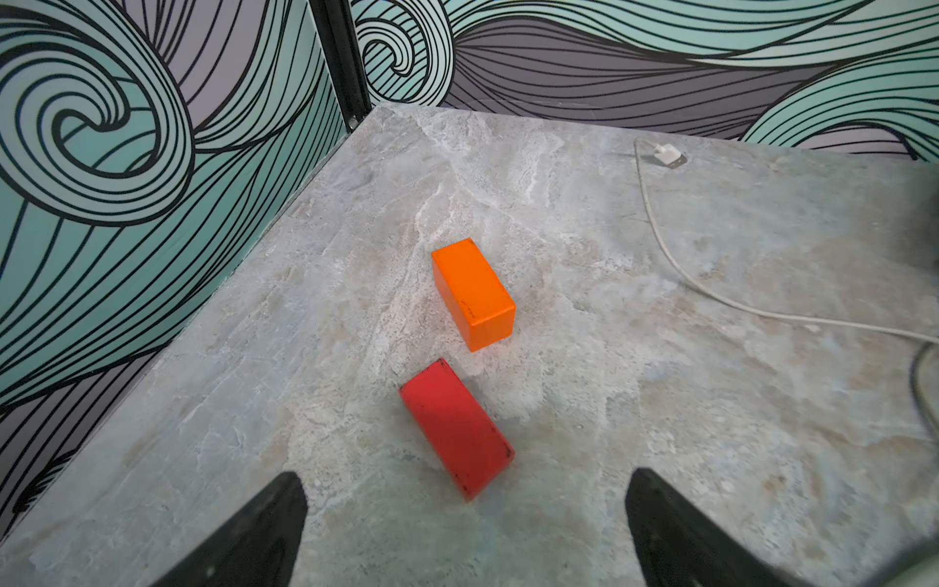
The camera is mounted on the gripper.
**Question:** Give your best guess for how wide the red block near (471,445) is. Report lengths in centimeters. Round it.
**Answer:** 3 cm

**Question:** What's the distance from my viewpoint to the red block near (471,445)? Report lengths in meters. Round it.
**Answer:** 0.16 m

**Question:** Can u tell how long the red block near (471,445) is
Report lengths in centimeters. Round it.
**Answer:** 6 cm

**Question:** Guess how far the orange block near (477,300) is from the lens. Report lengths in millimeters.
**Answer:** 187 mm

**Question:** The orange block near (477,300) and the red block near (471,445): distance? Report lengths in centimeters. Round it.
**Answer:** 7 cm

